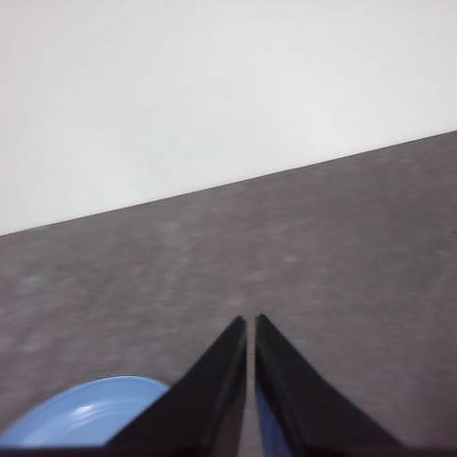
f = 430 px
Q1. Which vertical way does the arm shift, in its camera's picture, to aim straight at the plate at (85, 417)?
A1. down

Q2. need to line the fingers up with the plate at (85, 417), which way, left or right?
A2. left

Q3. Tell me the along-axis distance from the gripper's tips to the plate at (85, 417). I need it in mm.
A3. 190

